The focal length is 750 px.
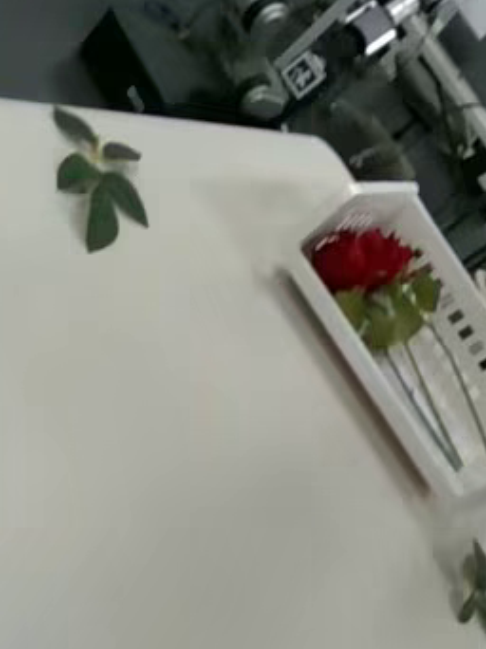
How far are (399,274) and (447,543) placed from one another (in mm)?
321

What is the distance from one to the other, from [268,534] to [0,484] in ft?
0.751

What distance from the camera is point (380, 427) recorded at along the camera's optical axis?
821 millimetres

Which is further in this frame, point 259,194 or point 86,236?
point 259,194

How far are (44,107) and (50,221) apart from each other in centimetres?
14.2

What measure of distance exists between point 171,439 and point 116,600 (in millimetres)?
146

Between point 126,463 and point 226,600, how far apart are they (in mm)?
118

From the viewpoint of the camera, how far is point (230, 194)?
865mm

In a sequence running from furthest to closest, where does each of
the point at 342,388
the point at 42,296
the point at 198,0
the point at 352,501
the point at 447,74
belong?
the point at 198,0 > the point at 447,74 > the point at 342,388 > the point at 352,501 > the point at 42,296

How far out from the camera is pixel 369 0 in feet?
7.016

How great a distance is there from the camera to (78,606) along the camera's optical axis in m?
0.416

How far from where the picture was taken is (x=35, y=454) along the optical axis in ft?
1.503

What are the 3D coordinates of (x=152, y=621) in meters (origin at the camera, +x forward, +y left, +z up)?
(0.446, 0.056, -0.184)

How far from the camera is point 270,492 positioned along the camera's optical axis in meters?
0.608

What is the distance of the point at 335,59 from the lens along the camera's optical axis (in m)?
2.108

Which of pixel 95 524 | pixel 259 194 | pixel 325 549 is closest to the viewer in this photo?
pixel 95 524

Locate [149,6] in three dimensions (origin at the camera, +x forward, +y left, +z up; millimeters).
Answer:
(3022, 358, 1216)

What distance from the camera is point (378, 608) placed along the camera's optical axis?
0.627 meters

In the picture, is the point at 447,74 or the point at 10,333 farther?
the point at 447,74

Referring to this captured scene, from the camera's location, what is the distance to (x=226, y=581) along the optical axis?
20.19 inches

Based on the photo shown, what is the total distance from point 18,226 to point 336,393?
0.374m

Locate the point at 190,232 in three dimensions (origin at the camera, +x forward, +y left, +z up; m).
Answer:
(0.752, 0.051, 0.089)
